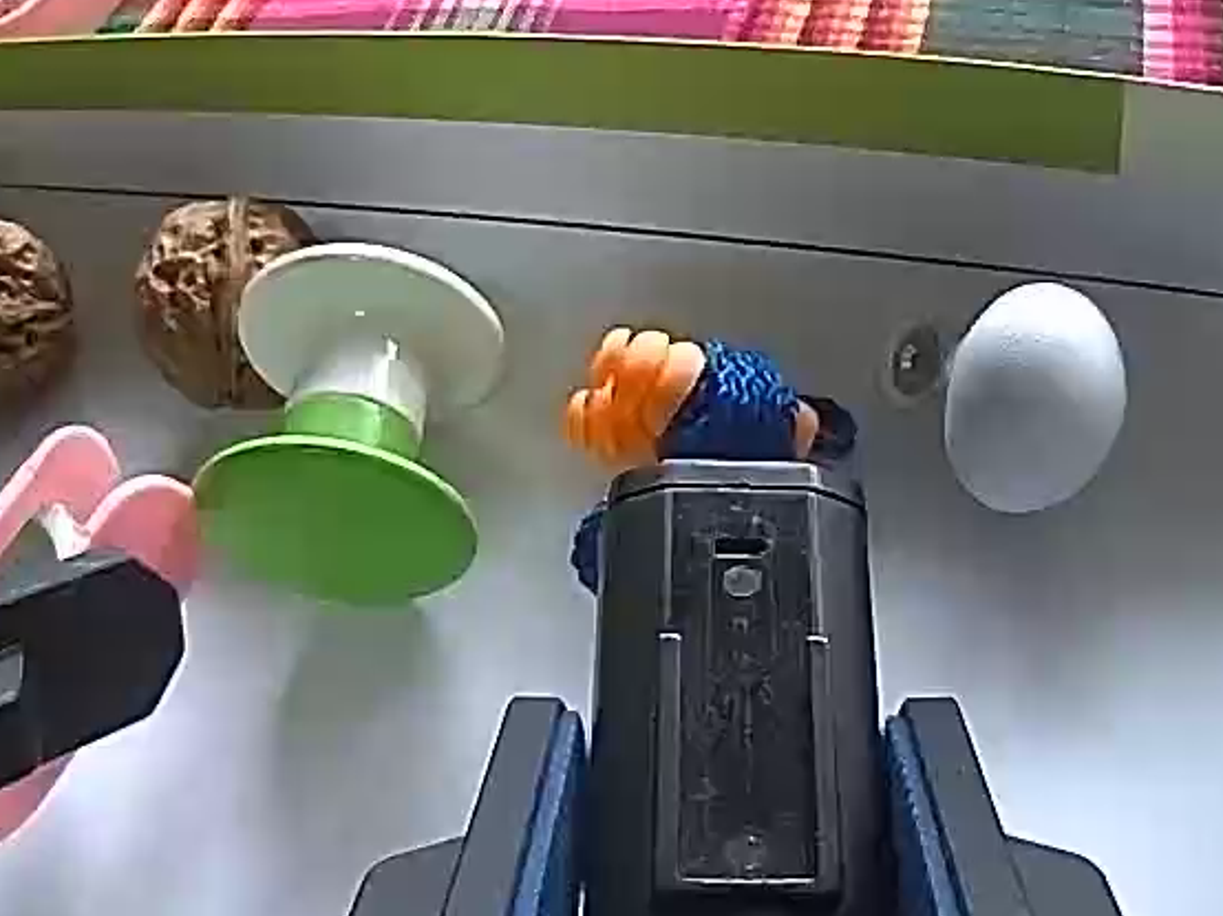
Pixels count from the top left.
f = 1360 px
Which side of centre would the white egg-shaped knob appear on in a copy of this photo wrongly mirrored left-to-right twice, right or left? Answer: right
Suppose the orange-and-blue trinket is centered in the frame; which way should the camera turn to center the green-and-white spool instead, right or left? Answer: left
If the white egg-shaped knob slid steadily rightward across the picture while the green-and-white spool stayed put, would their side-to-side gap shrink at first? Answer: no
